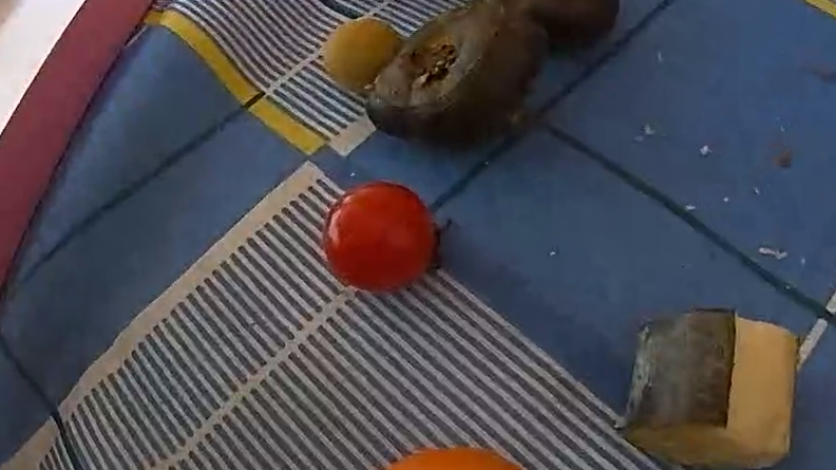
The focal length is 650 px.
**From the small tan fruit near (x=363, y=51), is the cut wedge down or up in the frame?**
Down

**Which direction, right or left, would a robot push the glossy red tomato near (x=381, y=236) to get it to the cut wedge?**
Right

**Is the cut wedge a place that the small tan fruit near (x=363, y=51) reaches by moving closer to the camera or farther from the camera?**
Closer

**Using the cut wedge as the anchor, which vertical direction in the image is the glossy red tomato near (x=381, y=236)? Answer up or down.**
Up

